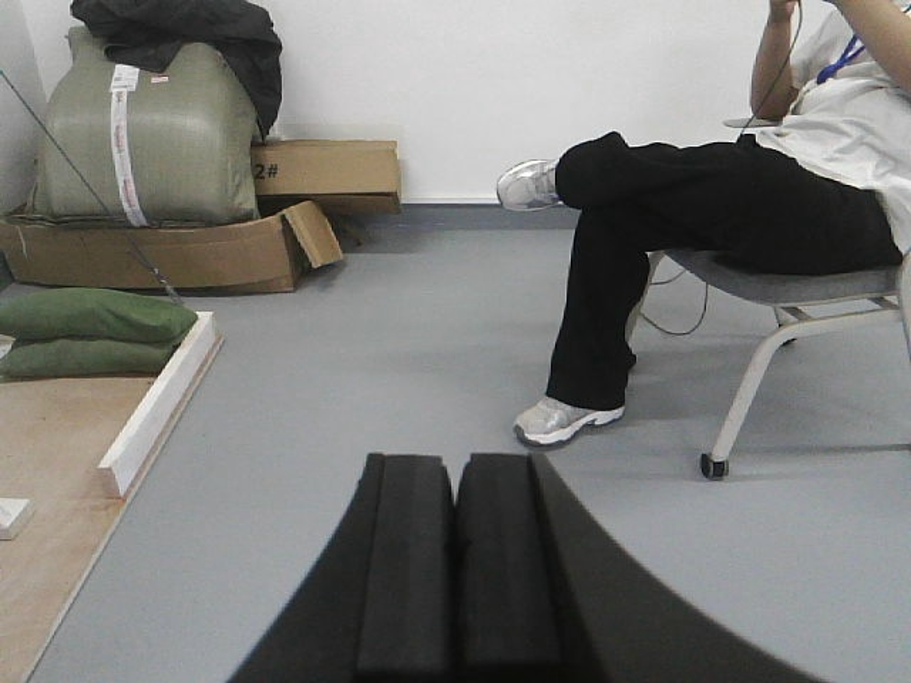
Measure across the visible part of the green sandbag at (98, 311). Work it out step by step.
Physical size ≈ 12.4 cm
Opposite edges: (98, 336), (99, 289)
Apparent size = sqrt((99 - 98)^2 + (336 - 289)^2) = 47 px
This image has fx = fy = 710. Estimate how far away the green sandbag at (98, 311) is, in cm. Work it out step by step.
Distance = focal length * physical size / apparent size = 710 * 12.4 / 47 = 187.3 cm
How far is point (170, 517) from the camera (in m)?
1.381
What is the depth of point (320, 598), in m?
0.094
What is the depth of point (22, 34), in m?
2.397
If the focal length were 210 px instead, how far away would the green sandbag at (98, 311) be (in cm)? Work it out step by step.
Distance = focal length * physical size / apparent size = 210 * 12.4 / 47 = 55.4 cm
